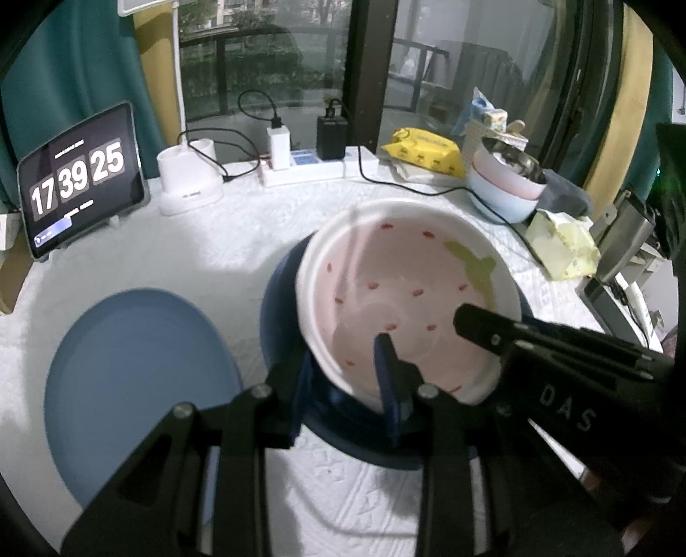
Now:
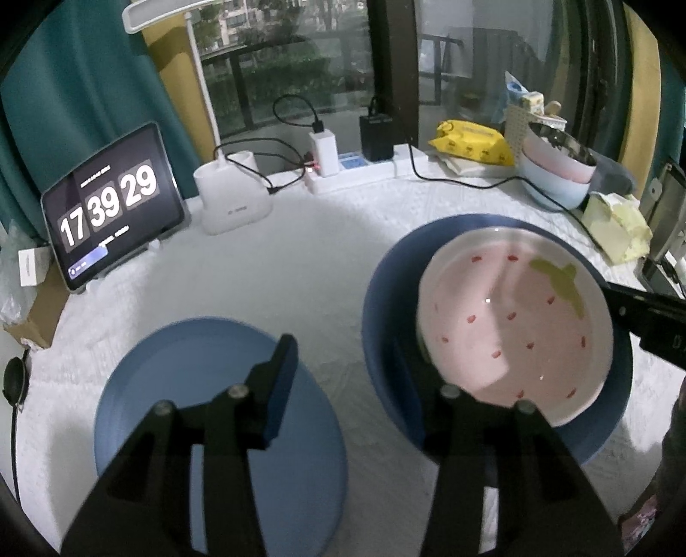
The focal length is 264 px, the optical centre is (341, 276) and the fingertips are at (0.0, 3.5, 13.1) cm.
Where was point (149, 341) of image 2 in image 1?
[97, 309]
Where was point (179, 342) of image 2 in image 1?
[123, 311]
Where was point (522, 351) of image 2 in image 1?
[422, 330]
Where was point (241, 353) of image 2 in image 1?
[173, 324]
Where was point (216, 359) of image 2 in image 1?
[152, 328]
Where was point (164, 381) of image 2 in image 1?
[107, 347]
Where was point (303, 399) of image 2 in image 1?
[220, 374]
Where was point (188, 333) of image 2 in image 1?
[132, 302]
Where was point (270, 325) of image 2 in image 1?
[203, 302]
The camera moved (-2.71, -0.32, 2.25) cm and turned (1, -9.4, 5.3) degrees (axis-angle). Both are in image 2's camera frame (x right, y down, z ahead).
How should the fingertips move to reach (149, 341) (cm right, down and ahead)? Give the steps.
In image 1: (97, 309)
Lens distortion: too large to triangulate
Estimated depth ≈ 16.3 cm
Right of the camera ≈ -15.1 cm
Down from the camera ≈ 5.1 cm
Offset = (right, down, depth) − fingertips = (-15.1, 5.1, 16.3) − (0.0, 3.5, 13.1) = (-15.1, 1.6, 3.2) cm
Between the fingers? no
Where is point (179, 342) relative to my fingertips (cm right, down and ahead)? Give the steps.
In image 1: (123, 311)
Lens distortion: too large to triangulate
Estimated depth ≈ 17.2 cm
Right of the camera ≈ -12.6 cm
Down from the camera ≈ 5.1 cm
Offset = (right, down, depth) − fingertips = (-12.6, 5.1, 17.2) − (0.0, 3.5, 13.1) = (-12.6, 1.6, 4.1) cm
Between the fingers? no
